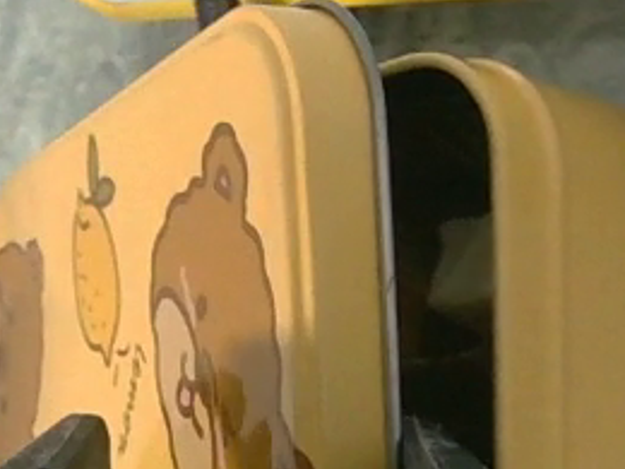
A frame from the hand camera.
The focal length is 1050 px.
Can you measure the lid near (x=215, y=364) to the spot at pixel (x=109, y=198)? Reply in plain English.
=> Around 57 mm.
nearer the camera? the spot at pixel (x=381, y=39) or the spot at pixel (x=527, y=85)
Reply in plain English.
=> The spot at pixel (x=527, y=85).
distance from the spot at pixel (x=534, y=260) to the spot at pixel (x=381, y=39)? Reply in plain English.
=> Roughly 123 mm.
Give me the range from the camera to the lid near (x=215, y=364). Reply in plain English.
=> Its depth is about 149 mm.
please estimate depth for the spot at pixel (x=231, y=191)
Reply in plain English.
=> It's 146 mm away.
